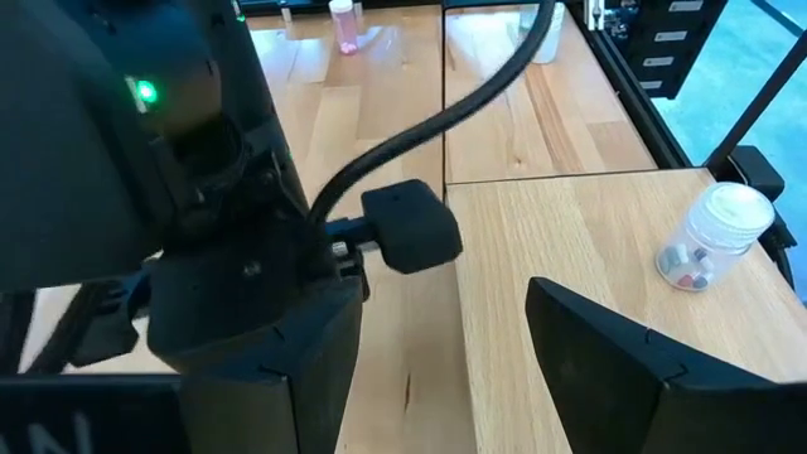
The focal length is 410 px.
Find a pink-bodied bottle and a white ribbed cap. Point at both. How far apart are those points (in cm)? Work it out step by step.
Pink-bodied bottle: at (351, 44), depth: about 52.4 cm
White ribbed cap: at (733, 213), depth: about 20.5 cm
Difference in the image plane: about 33.2 cm
Depth difference = 52.4 - 20.5 = 31.9 cm
Total distance = sqrt(difference in the image plane^2 + depth difference^2) = sqrt(33.2^2 + 31.9^2) = 46.0 cm
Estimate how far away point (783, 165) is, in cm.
140.1
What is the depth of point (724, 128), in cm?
154.0
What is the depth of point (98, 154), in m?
0.081
